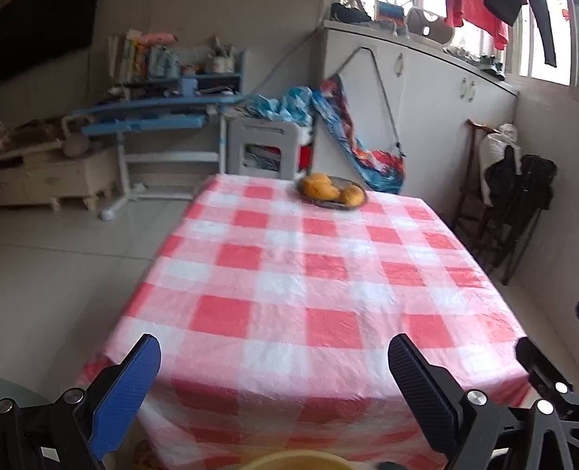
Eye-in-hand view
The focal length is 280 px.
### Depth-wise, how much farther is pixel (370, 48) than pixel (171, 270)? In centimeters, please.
It's 84 centimeters deeper.

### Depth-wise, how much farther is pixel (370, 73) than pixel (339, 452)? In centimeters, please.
It's 96 centimeters deeper.

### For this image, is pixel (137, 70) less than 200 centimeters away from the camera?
Yes.

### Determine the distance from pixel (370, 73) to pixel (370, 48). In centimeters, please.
Just about 14 centimeters.

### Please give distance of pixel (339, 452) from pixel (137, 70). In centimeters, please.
About 183 centimeters.

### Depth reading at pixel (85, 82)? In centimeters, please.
Roughly 135 centimeters from the viewpoint.

